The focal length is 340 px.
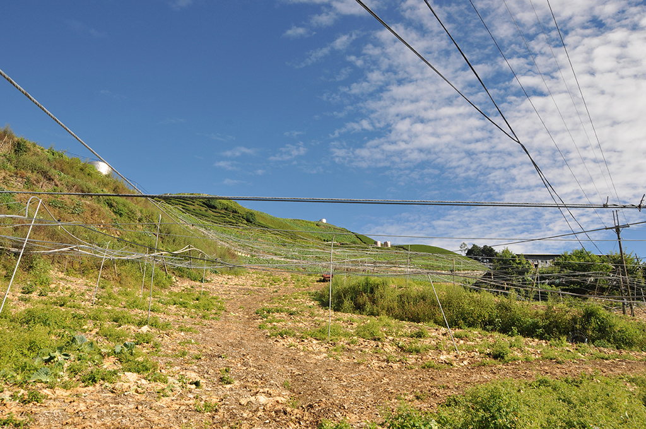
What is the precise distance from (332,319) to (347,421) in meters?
10.4

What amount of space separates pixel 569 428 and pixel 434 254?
473 inches

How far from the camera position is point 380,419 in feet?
22.3

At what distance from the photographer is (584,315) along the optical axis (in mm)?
15656

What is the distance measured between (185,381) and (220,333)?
5.54m

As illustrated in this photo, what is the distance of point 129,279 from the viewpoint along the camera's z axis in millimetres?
19375

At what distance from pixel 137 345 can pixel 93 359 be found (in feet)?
6.79

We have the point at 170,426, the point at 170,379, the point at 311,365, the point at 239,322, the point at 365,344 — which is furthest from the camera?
the point at 239,322

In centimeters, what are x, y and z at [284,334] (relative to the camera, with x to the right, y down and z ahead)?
(-161, 495, 1386)

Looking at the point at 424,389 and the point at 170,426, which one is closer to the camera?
the point at 170,426

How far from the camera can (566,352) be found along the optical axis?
13.0m

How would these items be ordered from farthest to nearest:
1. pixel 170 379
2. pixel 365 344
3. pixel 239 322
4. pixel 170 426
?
pixel 239 322 > pixel 365 344 > pixel 170 379 > pixel 170 426

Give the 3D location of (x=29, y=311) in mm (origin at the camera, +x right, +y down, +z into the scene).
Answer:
(-9039, 3000, 10312)

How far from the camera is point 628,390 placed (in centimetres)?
827

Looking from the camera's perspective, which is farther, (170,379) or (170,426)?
(170,379)

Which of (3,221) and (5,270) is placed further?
(3,221)

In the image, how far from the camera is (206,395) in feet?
25.2

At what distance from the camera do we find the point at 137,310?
14523 mm

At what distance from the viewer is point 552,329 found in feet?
51.9

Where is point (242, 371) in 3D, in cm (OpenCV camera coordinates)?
(-225, 441, 938)

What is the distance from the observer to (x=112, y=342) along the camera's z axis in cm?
980

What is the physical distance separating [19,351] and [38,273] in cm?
875

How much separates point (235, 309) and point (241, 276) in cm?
1314
